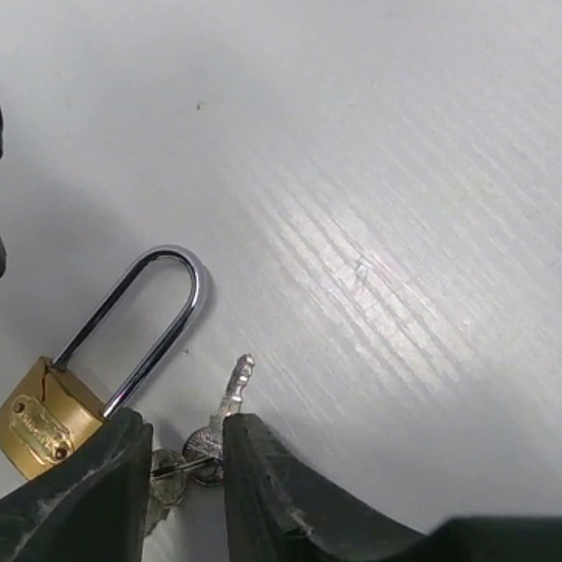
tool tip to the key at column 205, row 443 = 0.9 cm
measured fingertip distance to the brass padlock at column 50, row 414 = 3.8 cm
